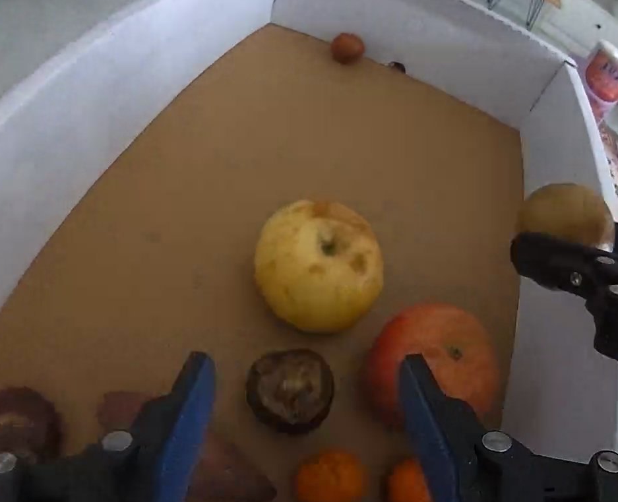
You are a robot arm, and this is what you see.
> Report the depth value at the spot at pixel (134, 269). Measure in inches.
9 inches
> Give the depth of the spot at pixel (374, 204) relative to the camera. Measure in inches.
11 inches
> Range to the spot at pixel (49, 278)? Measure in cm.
20 centimeters
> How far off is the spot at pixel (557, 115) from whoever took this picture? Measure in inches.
11 inches
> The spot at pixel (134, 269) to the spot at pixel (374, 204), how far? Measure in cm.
16 centimeters
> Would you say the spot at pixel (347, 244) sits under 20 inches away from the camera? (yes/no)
Yes
